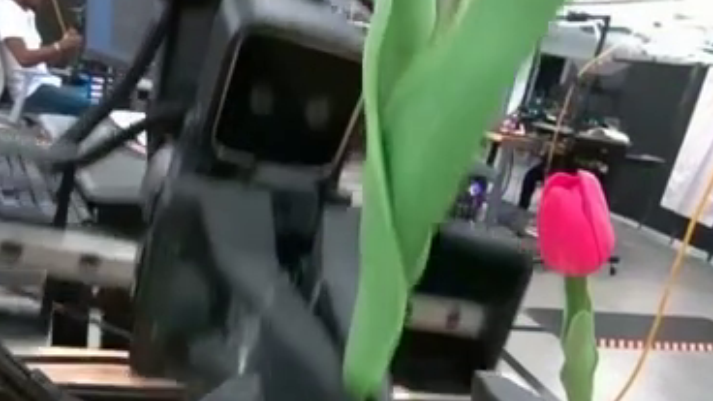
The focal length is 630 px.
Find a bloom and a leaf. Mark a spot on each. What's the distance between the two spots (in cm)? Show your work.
Bloom: at (574, 214), depth ≈ 28.4 cm
Leaf: at (578, 370), depth ≈ 30.9 cm
Difference across the image ≈ 7.5 cm
Depth difference = 30.9 − 28.4 = 2.5 cm
Distance = √(difference across the image² + depth difference²) = √(7.5² + 2.5²) = 7.9 cm
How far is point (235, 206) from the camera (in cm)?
17.2
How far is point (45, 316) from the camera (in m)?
0.190
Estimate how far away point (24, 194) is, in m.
0.172
